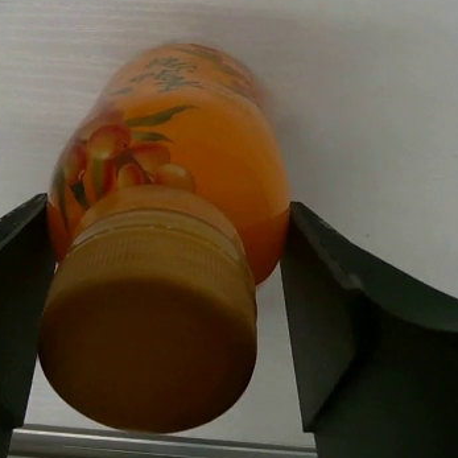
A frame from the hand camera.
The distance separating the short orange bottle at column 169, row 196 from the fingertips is 5 centimetres.
